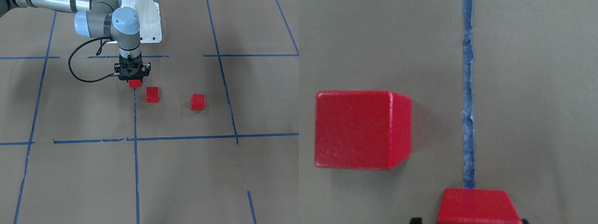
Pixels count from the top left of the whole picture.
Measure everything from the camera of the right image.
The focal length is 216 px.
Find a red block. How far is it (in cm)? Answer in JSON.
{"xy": [476, 206], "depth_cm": 14.0}
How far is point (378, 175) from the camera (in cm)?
18.2
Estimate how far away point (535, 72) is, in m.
0.174
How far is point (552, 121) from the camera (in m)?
0.172
